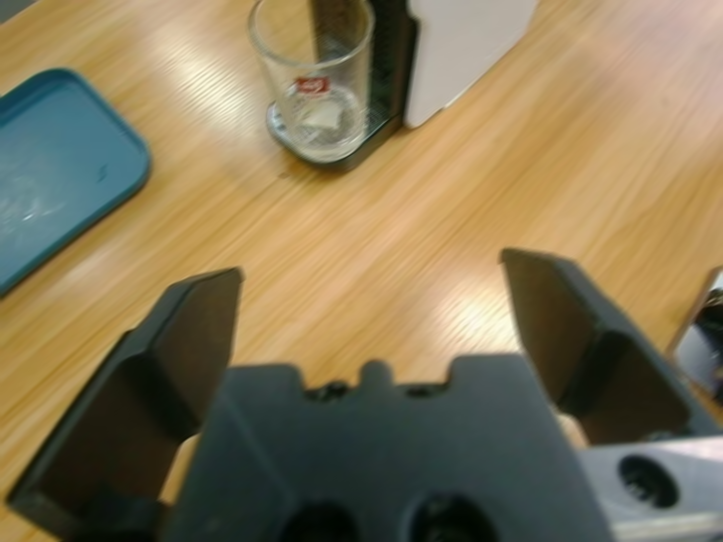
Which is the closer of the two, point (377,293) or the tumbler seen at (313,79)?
tumbler seen at (313,79)
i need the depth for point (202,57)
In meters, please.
0.321
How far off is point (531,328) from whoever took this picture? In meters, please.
0.100
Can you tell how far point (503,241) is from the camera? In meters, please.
0.278
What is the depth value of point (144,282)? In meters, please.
0.258
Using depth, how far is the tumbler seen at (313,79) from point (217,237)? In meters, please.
0.142
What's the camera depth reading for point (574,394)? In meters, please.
0.082
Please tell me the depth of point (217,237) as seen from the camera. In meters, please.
0.271
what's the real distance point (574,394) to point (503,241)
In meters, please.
0.216
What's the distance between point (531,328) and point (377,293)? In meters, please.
0.168
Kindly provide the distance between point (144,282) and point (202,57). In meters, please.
0.230
